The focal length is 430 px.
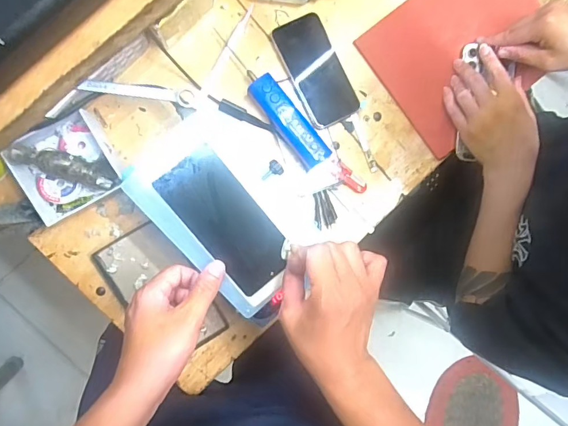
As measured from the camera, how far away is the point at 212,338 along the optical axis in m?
0.578

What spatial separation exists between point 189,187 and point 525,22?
453mm

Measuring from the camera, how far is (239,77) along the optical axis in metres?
0.547

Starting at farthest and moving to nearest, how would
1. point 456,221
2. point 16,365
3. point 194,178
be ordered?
point 16,365 → point 456,221 → point 194,178

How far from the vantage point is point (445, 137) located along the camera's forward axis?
1.918 ft

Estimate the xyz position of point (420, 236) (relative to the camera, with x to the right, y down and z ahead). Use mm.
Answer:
(252, 44, 780)

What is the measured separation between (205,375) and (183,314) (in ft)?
0.751

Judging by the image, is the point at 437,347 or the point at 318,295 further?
the point at 437,347

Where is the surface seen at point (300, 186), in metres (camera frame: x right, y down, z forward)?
(0.022, -0.036, 0.568)

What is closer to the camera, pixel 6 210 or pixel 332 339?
pixel 332 339

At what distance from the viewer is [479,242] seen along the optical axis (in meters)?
0.603

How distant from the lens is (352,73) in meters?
0.568

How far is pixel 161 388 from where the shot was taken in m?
0.367

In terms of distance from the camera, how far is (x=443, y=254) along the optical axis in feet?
2.492

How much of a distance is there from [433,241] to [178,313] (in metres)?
0.526

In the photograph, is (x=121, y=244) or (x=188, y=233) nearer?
(x=188, y=233)

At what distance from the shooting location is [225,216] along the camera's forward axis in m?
0.434

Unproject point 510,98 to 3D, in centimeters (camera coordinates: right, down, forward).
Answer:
(28.4, -14.4, 52.7)

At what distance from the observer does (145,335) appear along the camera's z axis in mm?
378

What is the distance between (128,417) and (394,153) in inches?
17.42

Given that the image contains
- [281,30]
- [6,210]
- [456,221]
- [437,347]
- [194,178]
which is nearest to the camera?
[194,178]

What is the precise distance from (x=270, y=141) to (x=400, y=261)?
1.262ft

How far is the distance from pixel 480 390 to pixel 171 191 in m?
1.388
